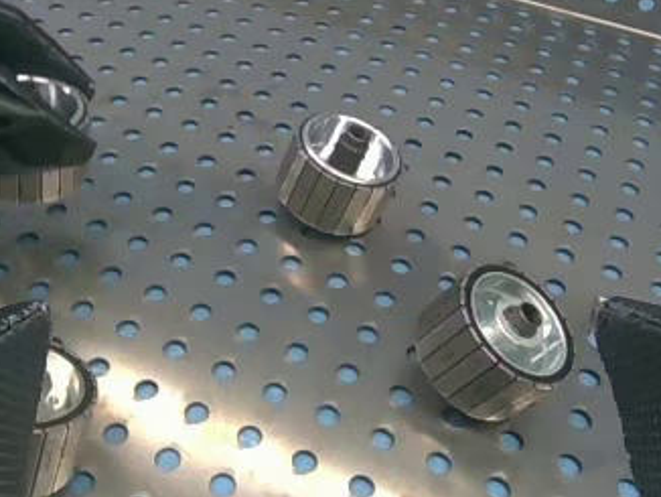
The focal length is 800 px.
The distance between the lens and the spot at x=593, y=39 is 0.399 m.
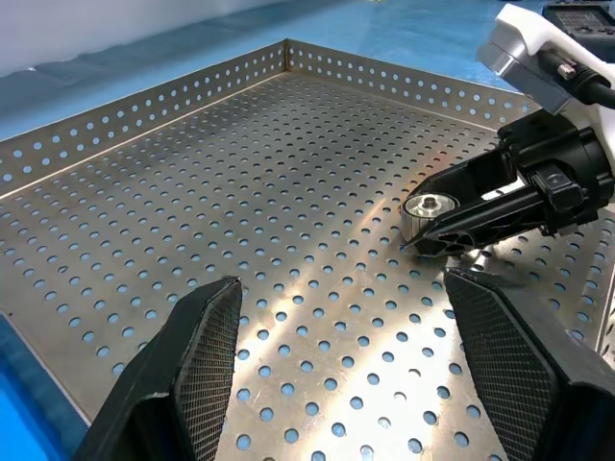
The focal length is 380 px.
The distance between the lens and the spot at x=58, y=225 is 0.276 m.
